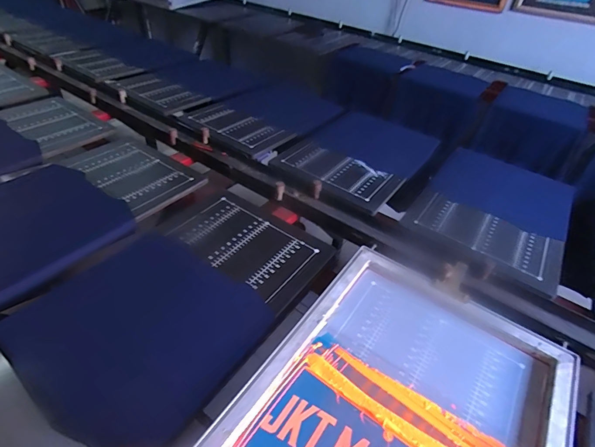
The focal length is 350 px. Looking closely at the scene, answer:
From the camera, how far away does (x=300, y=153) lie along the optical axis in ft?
3.909

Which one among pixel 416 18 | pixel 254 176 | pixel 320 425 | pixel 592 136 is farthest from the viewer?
pixel 416 18

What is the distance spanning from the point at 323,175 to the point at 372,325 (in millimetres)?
537

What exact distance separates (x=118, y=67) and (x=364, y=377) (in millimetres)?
1734

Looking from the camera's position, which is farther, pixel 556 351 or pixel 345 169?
pixel 345 169

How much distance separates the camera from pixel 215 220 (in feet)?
2.966

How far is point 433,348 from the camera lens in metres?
0.672

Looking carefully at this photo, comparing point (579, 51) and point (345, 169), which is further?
point (579, 51)

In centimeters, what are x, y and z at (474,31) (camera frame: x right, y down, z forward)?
(103.1, -111.4, 200.5)

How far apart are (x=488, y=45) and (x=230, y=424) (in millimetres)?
2320

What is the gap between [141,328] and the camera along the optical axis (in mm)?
716

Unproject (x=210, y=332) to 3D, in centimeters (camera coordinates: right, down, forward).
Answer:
(-19.0, 23.8, 75.5)

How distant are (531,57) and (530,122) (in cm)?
55.8

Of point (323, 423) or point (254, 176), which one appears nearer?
point (323, 423)

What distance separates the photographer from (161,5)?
7.828 ft

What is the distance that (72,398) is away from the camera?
66.0 centimetres

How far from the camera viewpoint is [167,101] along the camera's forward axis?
1.391 m

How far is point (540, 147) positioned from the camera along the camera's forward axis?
159.9 cm

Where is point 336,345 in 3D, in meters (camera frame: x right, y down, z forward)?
(0.075, 0.234, 0.664)

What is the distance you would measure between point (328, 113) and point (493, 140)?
2.957ft

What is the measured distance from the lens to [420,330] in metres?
0.697

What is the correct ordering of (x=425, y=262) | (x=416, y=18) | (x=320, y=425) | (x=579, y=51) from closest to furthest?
(x=320, y=425)
(x=425, y=262)
(x=579, y=51)
(x=416, y=18)

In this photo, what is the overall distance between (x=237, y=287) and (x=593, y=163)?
1599 millimetres
